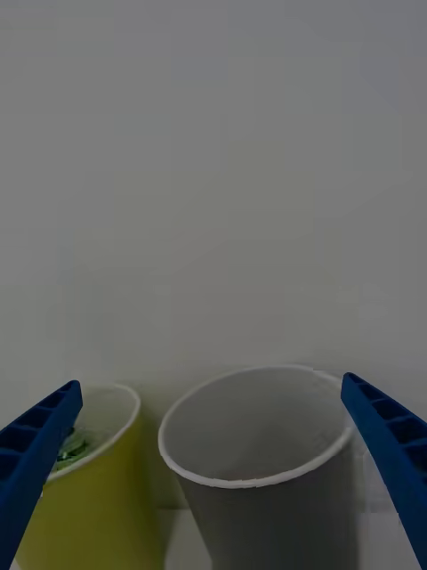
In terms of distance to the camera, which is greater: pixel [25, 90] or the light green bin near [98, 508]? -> Between pixel [25, 90] and the light green bin near [98, 508], the greater distance from the camera belongs to pixel [25, 90].
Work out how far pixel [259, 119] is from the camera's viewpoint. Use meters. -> The camera is separated from pixel [259, 119] by 0.394 meters.
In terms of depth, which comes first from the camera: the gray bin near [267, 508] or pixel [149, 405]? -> Of the gray bin near [267, 508] and pixel [149, 405], the shallower in depth is the gray bin near [267, 508].
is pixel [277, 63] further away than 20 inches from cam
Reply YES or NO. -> NO
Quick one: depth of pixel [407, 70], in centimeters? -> Along the camera's viewing axis, pixel [407, 70] is 35.3 centimeters out.
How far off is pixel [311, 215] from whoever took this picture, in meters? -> The distance from the camera to pixel [311, 215] is 0.405 meters.
